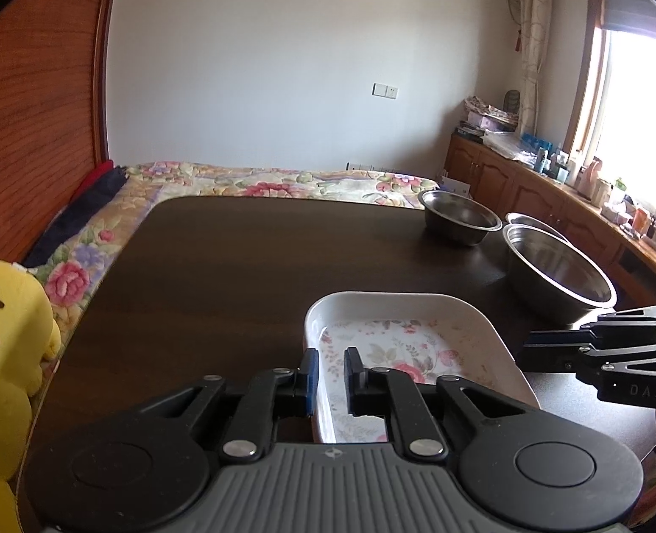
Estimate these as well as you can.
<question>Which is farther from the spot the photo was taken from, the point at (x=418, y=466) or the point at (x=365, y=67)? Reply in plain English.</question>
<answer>The point at (x=365, y=67), it's more distant.</answer>
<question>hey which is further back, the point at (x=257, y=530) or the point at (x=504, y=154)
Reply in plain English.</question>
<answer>Farther: the point at (x=504, y=154)</answer>
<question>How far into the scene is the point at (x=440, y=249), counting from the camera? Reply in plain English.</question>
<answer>About 0.396 metres from the camera.</answer>
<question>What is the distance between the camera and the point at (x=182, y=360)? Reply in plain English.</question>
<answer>About 0.201 metres.</answer>
